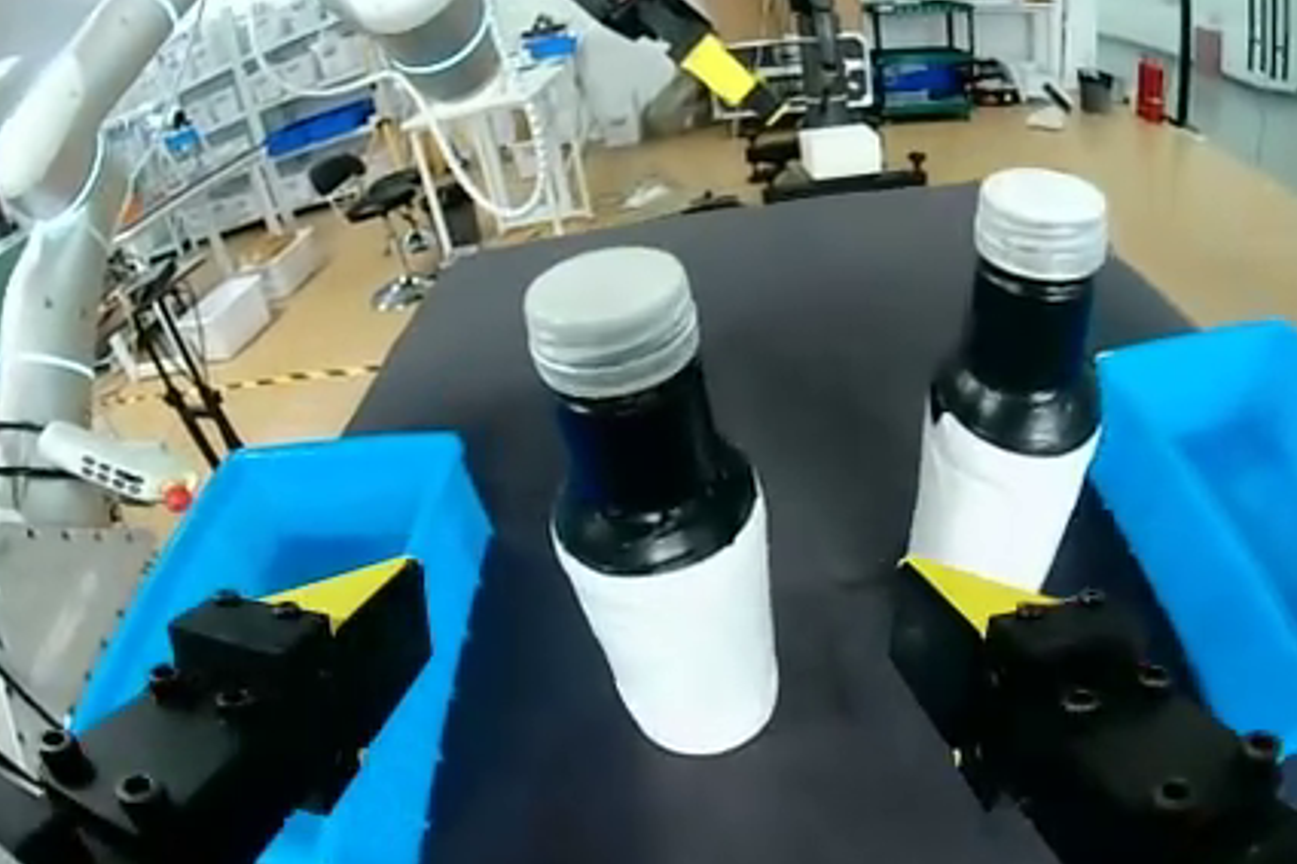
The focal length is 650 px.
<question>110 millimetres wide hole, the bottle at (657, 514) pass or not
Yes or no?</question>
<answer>yes</answer>
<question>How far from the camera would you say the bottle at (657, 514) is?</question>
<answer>About 15.7 centimetres.</answer>
